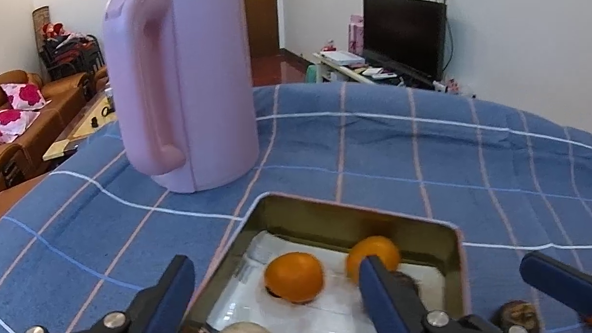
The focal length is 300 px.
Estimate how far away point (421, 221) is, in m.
0.183
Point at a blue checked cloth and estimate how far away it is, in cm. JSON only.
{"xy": [522, 183], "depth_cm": 27.0}
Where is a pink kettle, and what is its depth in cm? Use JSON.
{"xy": [176, 41], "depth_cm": 21.4}
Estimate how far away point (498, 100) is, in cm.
111.1
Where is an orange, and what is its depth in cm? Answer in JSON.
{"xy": [293, 275], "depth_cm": 17.9}
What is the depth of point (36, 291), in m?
0.176
